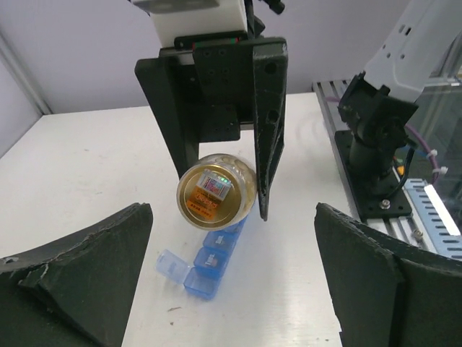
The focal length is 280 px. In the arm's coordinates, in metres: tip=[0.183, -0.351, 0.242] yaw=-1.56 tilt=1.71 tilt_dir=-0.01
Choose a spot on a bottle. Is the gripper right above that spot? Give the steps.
Bottle: pixel (217, 189)
Going straight down, the gripper lands at: (234, 223)
Offset right in the image ~ -0.008 m
Offset up in the image ~ 0.012 m
Image right, in the arm's axes = (cos(yaw), sin(yaw)) = (cos(-1.56), sin(-1.56)) = (0.011, -1.000)
Image up, in the arm's axes = (-sin(yaw), cos(yaw)) = (1.000, 0.011)
Move = offset right * image right + offset up * image up = -0.008 * (0.011, -1.000) + 0.012 * (1.000, 0.011) = (0.012, 0.008) m
New position = tip + move = (0.183, -0.351) + (0.012, 0.008) = (0.195, -0.343) m
Length of the move = sqrt(0.012**2 + 0.008**2) = 0.014 m
Lined up (within 0.02 m)? 0.014 < 0.02, so yes
